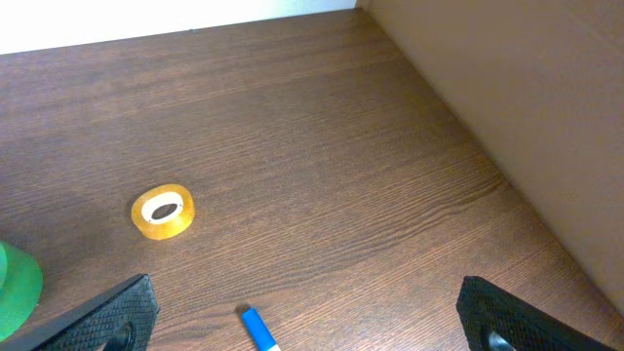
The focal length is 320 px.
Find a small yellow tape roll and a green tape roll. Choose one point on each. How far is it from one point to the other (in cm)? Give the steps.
Small yellow tape roll: at (163, 208), depth ≈ 33.5 cm
Green tape roll: at (20, 271), depth ≈ 25.9 cm
Difference in the image plane ≈ 9.4 cm
Depth difference = 33.5 - 25.9 = 7.6 cm
Distance = √(difference in the image plane² + depth difference²) = √(9.4² + 7.6²) = 12.1 cm
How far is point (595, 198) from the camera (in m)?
0.359
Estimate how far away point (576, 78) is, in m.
0.344
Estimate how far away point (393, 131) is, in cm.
45.3
